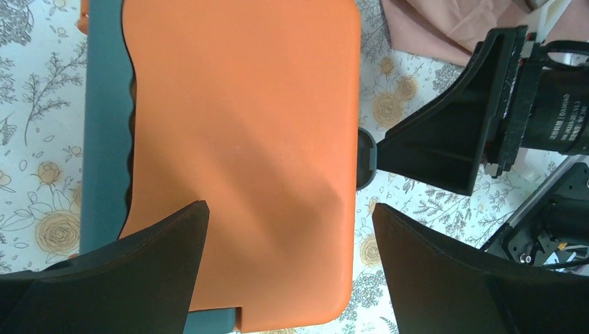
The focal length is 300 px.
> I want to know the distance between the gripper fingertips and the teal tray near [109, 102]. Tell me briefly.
Around 10.3cm to the teal tray near [109, 102].
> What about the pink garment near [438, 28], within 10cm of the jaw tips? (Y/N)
N
